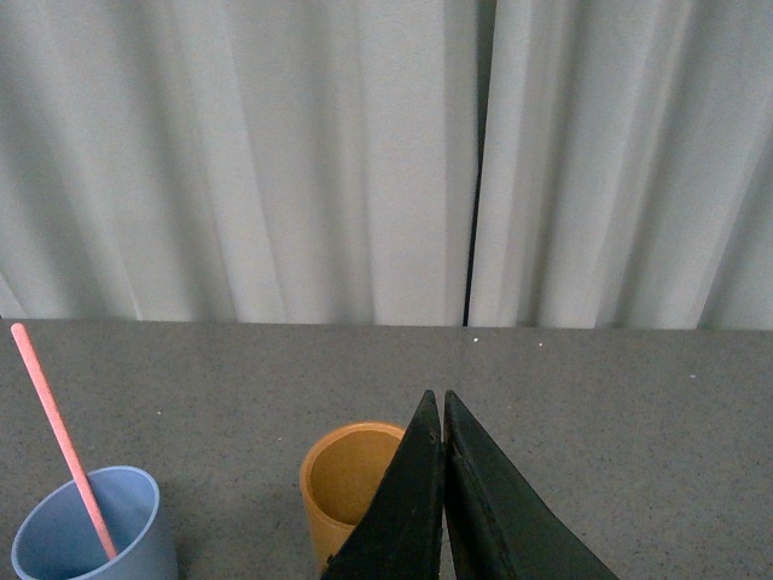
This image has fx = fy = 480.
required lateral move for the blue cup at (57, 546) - Left.
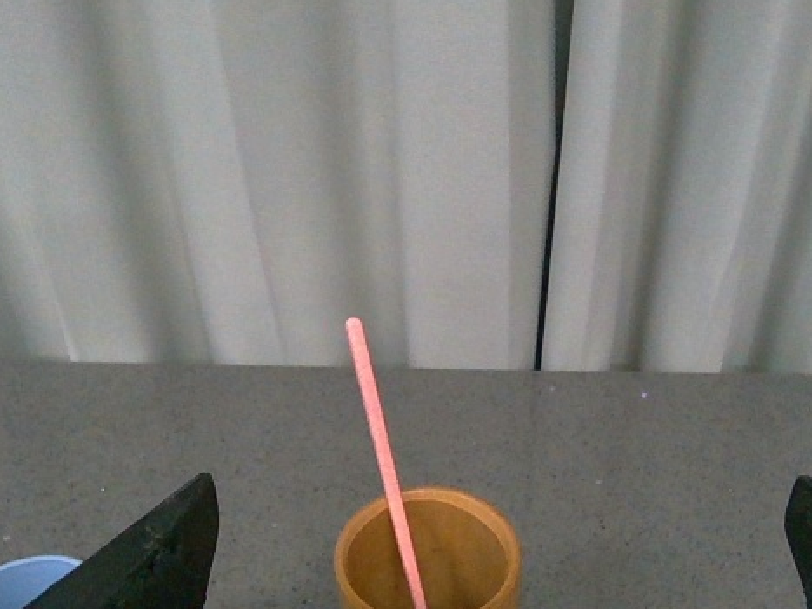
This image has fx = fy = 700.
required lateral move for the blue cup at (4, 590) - Left.
